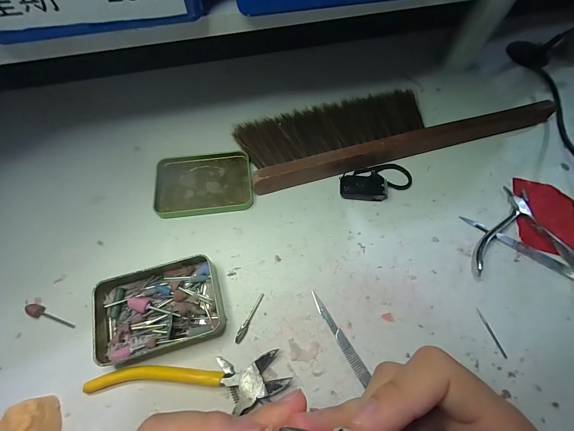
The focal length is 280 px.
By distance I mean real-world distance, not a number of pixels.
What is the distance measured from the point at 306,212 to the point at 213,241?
9.6cm

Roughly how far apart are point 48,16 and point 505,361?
15.98 inches

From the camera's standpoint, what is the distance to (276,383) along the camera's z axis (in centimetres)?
21.1

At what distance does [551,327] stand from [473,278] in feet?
0.229

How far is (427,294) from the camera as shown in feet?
0.829

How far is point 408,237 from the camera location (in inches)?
10.90

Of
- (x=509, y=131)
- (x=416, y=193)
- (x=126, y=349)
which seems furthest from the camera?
(x=509, y=131)

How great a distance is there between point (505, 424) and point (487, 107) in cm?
36.4

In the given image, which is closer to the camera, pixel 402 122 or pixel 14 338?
pixel 14 338

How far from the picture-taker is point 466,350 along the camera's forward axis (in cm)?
23.4

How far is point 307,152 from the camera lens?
29.2 centimetres

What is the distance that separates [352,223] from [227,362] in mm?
169

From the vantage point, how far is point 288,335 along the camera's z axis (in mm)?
236

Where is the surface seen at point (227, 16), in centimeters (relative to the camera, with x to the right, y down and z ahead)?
(-4.4, -14.6, 20.6)

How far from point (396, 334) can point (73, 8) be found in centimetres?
32.3

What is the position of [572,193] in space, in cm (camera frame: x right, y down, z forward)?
(31.2, -2.5, 30.7)

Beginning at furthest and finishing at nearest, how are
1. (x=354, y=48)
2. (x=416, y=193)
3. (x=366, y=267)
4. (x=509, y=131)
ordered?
(x=354, y=48) > (x=509, y=131) > (x=416, y=193) > (x=366, y=267)

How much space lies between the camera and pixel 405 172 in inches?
12.08

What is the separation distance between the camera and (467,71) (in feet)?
1.293

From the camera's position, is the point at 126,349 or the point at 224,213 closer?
the point at 126,349

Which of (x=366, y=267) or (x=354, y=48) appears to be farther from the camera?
(x=354, y=48)

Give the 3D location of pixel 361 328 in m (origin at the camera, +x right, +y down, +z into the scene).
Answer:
(0.063, 0.096, 0.239)

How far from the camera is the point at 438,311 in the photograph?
24.6 cm
